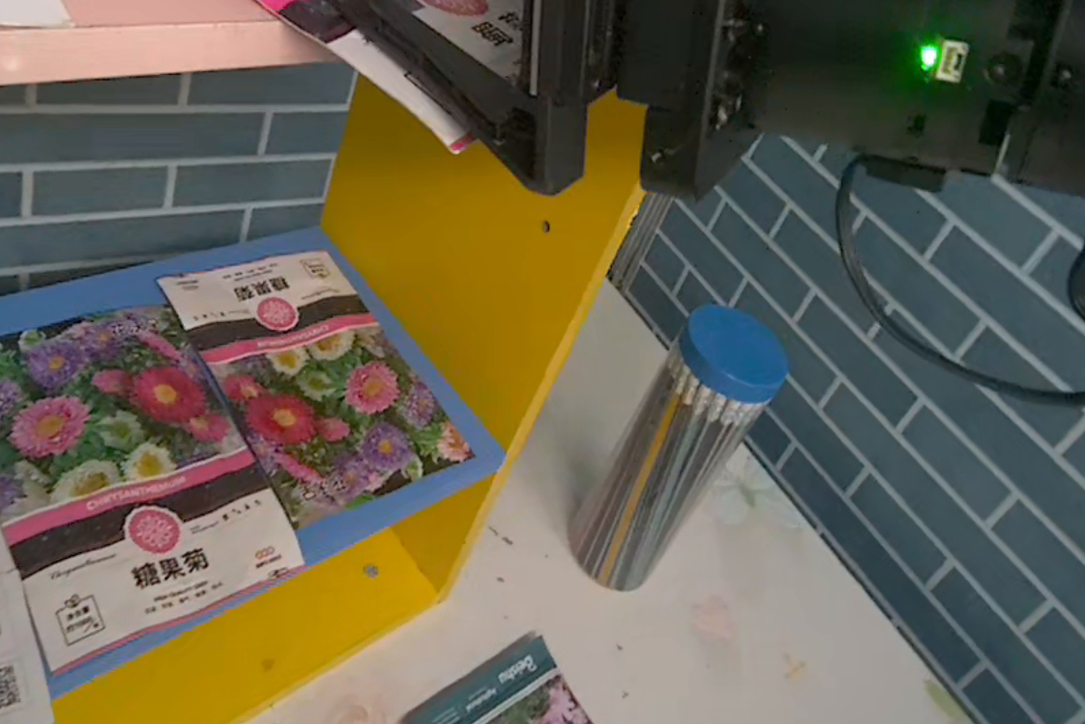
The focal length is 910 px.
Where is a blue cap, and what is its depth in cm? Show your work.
Location: (734, 355)
Edge pixels: (683, 328), (786, 380)
Span in pixels = sqrt((786 - 683)^2 + (380 - 328)^2) = 115 px
True span ≈ 6.8 cm
Depth = focal length * true span / span in pixels = 910 * 6.8 / 115 = 53.8 cm
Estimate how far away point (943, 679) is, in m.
0.75
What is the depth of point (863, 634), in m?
0.71
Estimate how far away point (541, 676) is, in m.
0.58
